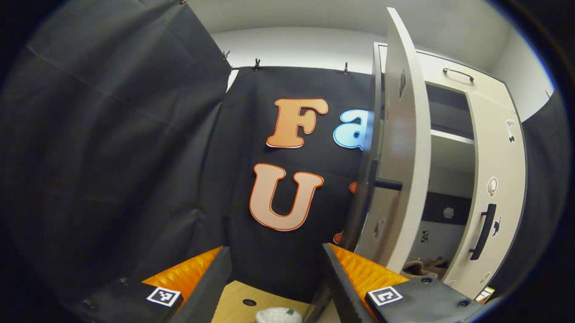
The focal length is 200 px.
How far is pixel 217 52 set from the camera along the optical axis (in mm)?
846

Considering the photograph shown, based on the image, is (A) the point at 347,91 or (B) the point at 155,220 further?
(A) the point at 347,91

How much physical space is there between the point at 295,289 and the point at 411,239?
87.6cm

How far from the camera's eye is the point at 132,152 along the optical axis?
1.545ft

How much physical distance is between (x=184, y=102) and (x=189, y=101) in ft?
0.114

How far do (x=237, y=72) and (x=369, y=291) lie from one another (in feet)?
4.317

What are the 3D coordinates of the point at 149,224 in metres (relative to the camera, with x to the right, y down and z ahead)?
(-0.517, 0.272, 0.560)

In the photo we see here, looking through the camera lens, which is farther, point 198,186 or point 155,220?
point 198,186

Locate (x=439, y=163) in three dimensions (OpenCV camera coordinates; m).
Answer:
(0.547, 0.007, 0.536)

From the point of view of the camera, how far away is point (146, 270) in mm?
501

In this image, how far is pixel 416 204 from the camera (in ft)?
0.403

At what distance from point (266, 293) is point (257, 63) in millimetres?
1500

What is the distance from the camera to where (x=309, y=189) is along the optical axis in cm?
78.9

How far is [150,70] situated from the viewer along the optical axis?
460 mm

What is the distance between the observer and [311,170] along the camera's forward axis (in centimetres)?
81.7

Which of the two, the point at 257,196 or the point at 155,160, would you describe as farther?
the point at 257,196

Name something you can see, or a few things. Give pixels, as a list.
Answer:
- shoes (430, 265)

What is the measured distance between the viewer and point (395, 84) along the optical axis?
0.834 ft
